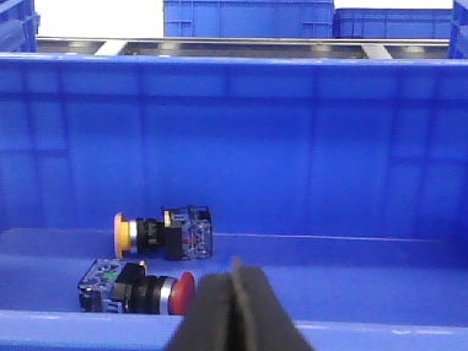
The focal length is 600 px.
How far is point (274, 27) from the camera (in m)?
1.52
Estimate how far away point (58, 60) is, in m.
0.48
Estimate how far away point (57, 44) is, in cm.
116.7
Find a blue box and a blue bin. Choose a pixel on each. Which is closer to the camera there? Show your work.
Blue box: pixel (195, 11), depth ≈ 152.9 cm
Blue bin: pixel (419, 206), depth ≈ 51.4 cm
Compare the depths: 51.4 < 152.9
Answer: blue bin
